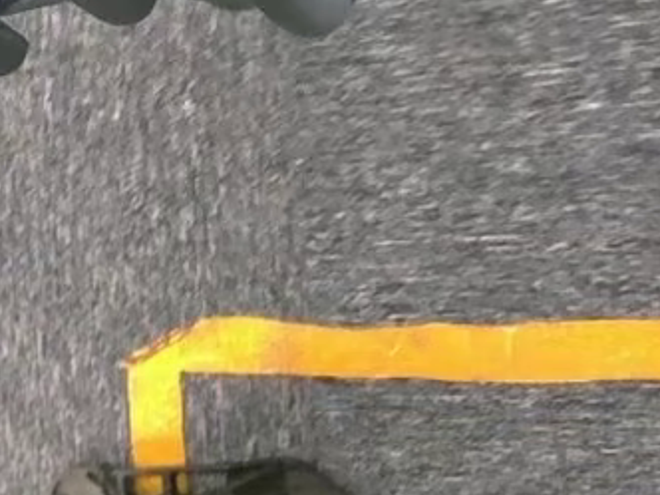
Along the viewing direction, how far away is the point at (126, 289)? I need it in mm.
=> In camera coordinates, the point at (126, 289) has a depth of 311 mm.
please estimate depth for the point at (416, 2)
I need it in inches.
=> The point at (416, 2) lies at roughly 12.0 in from the camera.
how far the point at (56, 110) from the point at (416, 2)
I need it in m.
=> Taking depth into account, the point at (56, 110) and the point at (416, 2) are 0.133 m apart.
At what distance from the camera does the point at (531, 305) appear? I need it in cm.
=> Seen from the camera, the point at (531, 305) lies at a depth of 31.0 cm.
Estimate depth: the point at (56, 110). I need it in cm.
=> In this image, the depth of the point at (56, 110) is roughly 30.8 cm.
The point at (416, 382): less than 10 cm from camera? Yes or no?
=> No
